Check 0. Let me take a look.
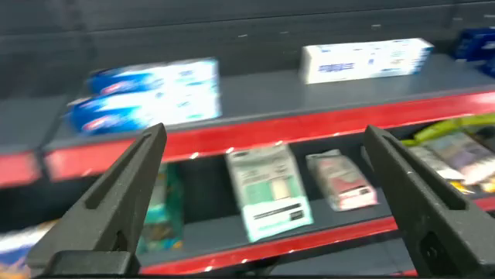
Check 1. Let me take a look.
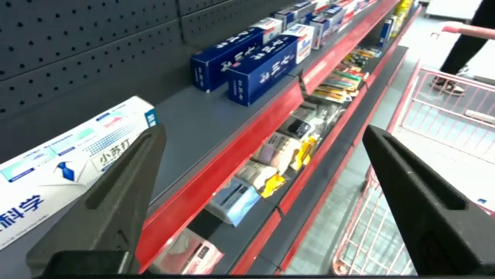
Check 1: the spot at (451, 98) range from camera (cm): 203.6
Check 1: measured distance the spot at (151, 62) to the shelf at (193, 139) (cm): 28.9
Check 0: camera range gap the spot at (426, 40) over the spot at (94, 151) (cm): 23.3
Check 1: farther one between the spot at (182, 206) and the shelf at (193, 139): shelf at (193, 139)
